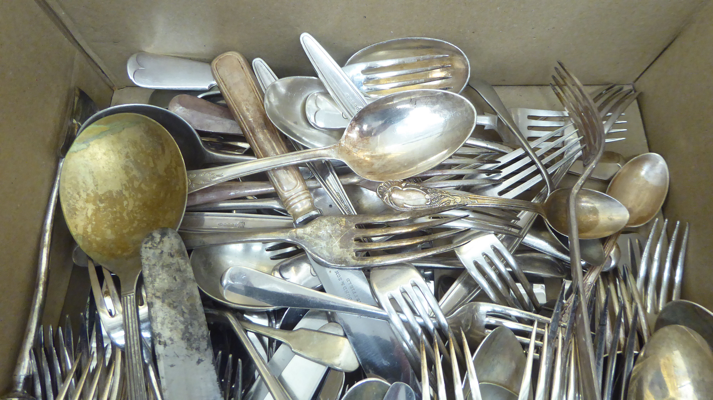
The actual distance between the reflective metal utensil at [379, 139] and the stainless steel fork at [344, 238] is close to 6 centimeters.
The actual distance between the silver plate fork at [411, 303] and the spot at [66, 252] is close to 19 centimeters.
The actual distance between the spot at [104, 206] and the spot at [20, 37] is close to 9 centimeters.
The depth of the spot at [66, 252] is 25 centimeters.
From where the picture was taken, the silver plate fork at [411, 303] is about 24 centimeters away.
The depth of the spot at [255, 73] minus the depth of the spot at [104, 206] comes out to 4 centimeters.
